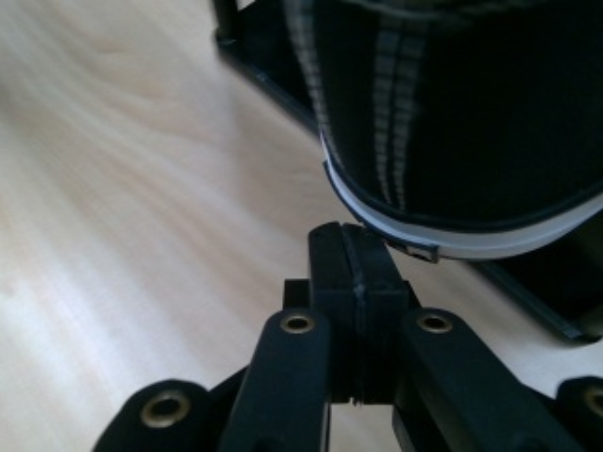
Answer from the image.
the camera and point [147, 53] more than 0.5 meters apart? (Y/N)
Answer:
N
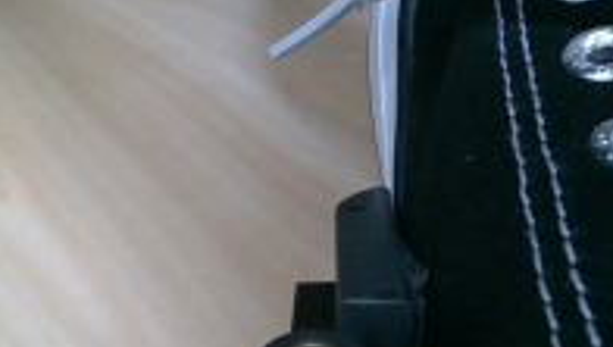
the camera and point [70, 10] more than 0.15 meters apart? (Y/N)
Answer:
Y
